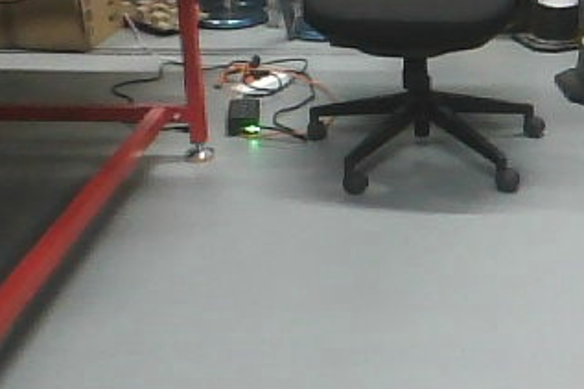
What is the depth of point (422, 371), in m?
1.602
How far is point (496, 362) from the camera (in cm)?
158.9
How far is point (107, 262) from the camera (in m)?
1.959
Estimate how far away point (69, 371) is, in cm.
160.6
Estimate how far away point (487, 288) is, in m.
1.863
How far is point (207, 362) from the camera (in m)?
1.620
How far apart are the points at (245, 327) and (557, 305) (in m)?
0.604
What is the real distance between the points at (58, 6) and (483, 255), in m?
2.110
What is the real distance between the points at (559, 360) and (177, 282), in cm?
79.4
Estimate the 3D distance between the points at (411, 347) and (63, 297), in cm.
72.2
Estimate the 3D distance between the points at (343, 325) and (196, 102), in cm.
91.1
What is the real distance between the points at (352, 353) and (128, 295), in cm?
49.7
